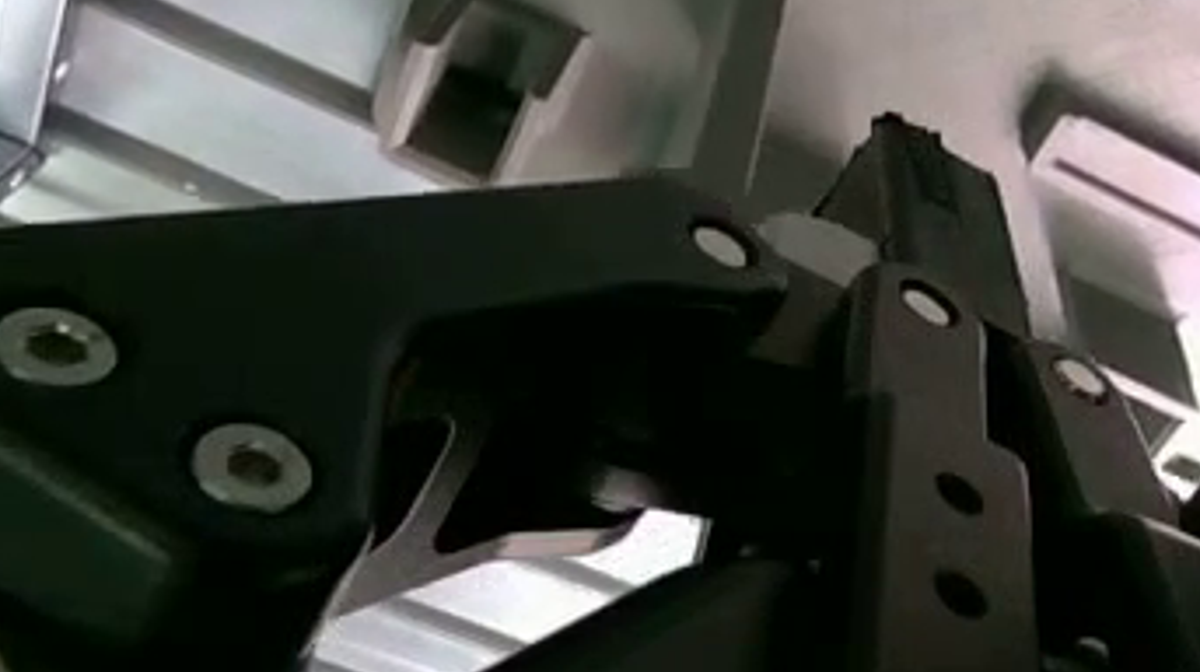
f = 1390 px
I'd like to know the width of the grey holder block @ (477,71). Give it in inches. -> Somewhere near 1.4 in.
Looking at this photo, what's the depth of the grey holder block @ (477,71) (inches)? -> 12.5 in from the camera.
